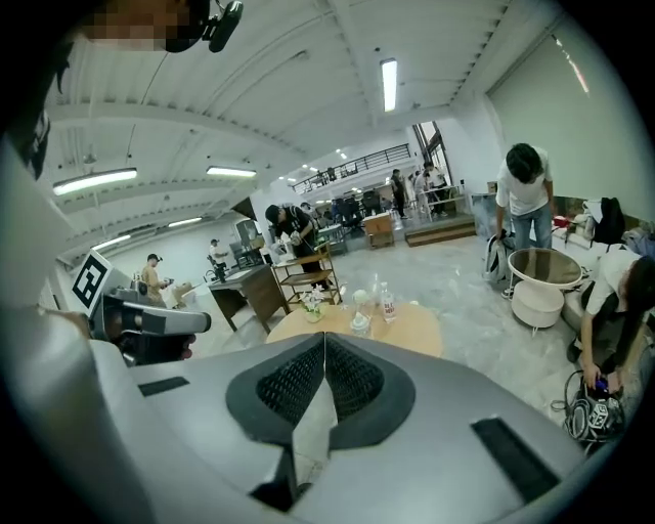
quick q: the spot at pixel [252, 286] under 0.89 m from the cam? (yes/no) No
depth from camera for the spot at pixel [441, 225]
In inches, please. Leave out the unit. 111.8
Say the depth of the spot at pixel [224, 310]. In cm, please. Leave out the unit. 179.6
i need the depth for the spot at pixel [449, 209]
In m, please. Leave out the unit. 3.420
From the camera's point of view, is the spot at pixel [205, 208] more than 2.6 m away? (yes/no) Yes
